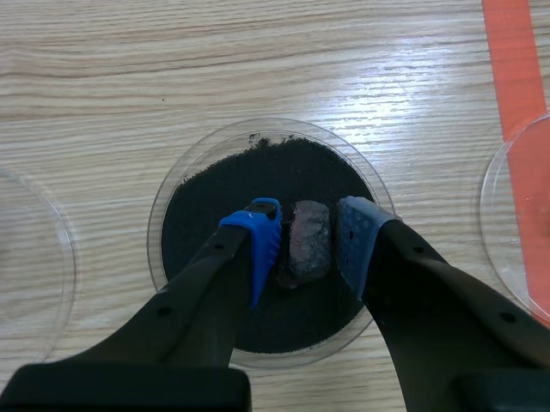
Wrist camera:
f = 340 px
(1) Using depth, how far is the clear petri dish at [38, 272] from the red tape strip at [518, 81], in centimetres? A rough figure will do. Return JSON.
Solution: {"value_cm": 21}
